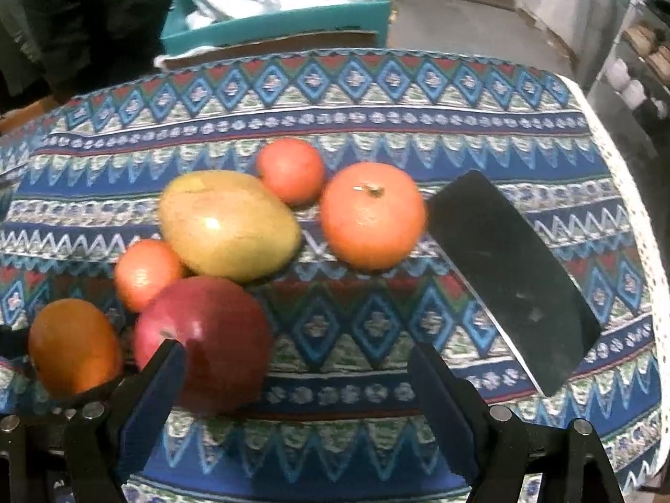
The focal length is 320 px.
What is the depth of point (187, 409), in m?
0.138
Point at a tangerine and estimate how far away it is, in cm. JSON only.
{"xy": [372, 211], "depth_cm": 16.2}
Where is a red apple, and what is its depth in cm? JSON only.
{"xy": [221, 324], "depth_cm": 13.6}
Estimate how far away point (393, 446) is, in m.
0.149
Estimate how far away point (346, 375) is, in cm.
17.4
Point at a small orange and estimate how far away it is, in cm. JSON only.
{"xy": [148, 265], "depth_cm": 17.2}
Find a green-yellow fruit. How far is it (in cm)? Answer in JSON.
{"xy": [221, 221], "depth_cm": 15.4}
